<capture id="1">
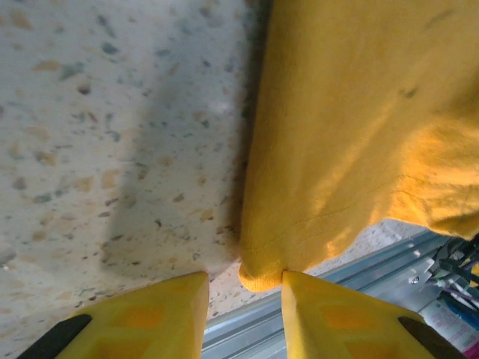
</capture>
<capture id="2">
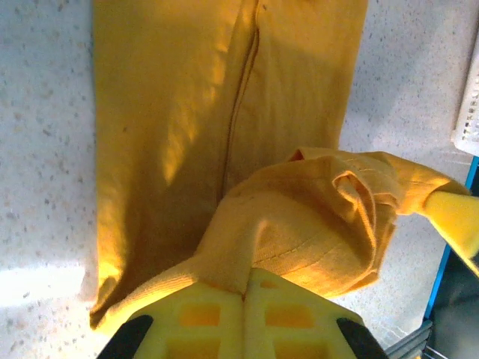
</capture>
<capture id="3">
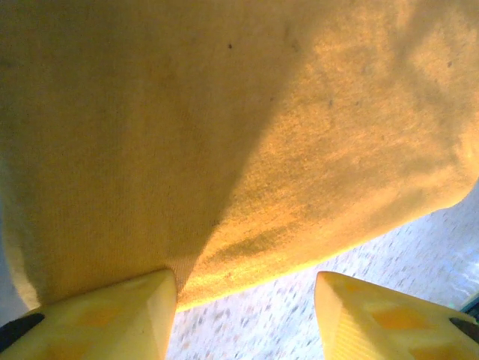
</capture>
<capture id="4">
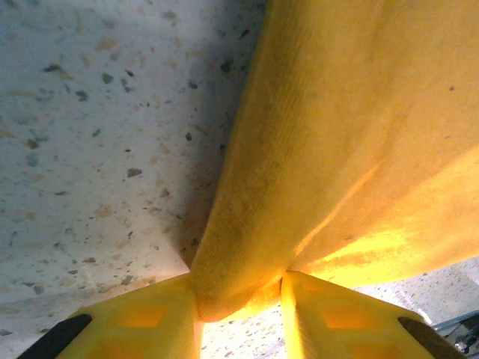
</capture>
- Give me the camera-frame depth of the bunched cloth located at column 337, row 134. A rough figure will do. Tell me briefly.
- 0.07 m, roughly.
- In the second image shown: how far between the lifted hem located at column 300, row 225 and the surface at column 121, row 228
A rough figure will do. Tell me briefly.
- Estimated: 0.11 m.
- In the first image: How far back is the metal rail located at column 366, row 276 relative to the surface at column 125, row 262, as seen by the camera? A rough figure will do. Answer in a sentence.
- The metal rail located at column 366, row 276 sits 0.13 m further back.
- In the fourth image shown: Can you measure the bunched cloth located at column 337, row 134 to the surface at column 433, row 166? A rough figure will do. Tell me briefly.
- Looks like 0.05 m.
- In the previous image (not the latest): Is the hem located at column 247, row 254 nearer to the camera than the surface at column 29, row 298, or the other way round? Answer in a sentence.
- The nearer one is the surface at column 29, row 298.
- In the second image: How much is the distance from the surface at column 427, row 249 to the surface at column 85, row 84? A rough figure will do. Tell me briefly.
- Best guess: 0.59 m.
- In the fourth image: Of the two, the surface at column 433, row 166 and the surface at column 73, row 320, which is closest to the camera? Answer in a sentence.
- Pretty sure it's the surface at column 73, row 320.
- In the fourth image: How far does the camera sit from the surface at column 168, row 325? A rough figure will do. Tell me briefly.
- Estimated at 0.06 m.
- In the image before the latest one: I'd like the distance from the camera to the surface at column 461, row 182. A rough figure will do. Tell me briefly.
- Close to 0.17 m.
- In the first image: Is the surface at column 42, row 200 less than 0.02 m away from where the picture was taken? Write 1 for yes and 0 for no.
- 0
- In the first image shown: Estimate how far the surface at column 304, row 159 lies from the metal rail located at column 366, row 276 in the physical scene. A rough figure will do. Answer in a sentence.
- That's roughly 0.16 m.
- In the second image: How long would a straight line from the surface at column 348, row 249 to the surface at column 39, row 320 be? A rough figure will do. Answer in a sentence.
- It comes to 0.18 m.
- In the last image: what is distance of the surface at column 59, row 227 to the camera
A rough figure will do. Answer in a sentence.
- The camera is 0.06 m from the surface at column 59, row 227.
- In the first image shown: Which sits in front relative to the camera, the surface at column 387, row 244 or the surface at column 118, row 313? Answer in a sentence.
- The surface at column 118, row 313 is closer to the camera.
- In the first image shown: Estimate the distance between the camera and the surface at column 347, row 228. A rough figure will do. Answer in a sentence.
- It's 0.10 m away.
